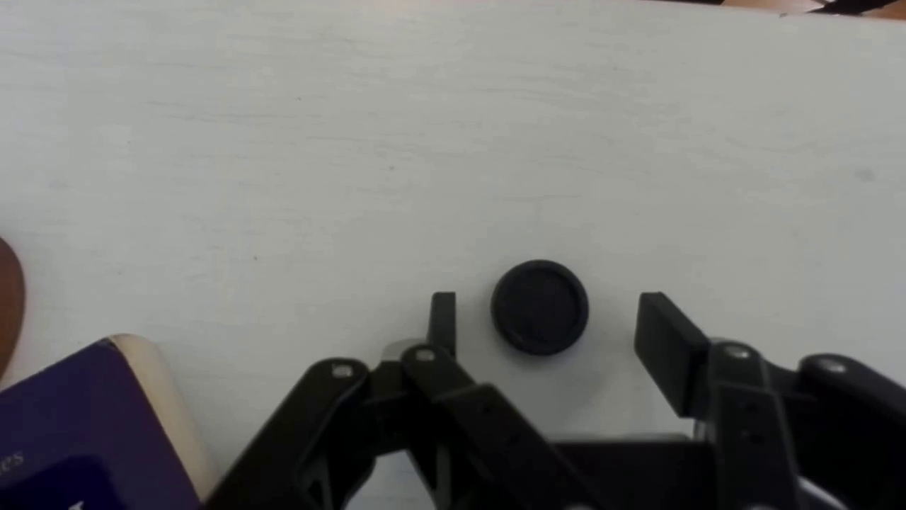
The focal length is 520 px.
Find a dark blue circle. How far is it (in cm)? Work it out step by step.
Position in the image: (541, 308)
Opposite edges: (490, 307), (588, 307)
Size in pixels = 588 - 490 = 98 px
Real size ~ 3.2 cm
Depth = focal length * real size / size in pixels = 520 * 3.2 / 98 = 17.0 cm
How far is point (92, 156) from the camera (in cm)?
16.9
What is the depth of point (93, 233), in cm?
16.5
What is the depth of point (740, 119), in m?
0.193
